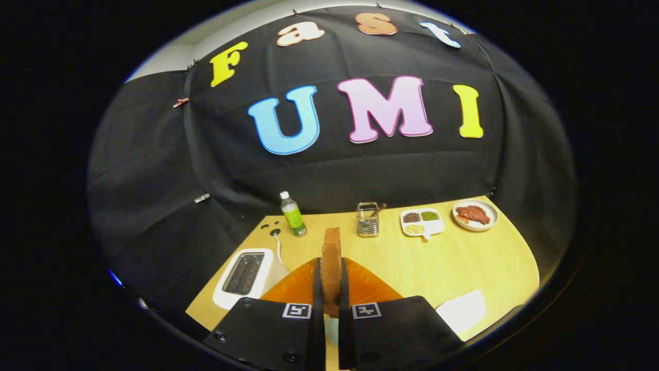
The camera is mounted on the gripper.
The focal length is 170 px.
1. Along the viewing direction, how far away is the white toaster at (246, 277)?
10.5 inches
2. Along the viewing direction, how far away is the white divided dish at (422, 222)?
20.9 inches
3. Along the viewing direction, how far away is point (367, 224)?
21.9 inches
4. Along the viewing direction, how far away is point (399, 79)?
18.6 inches
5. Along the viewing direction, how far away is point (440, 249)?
16.3 inches
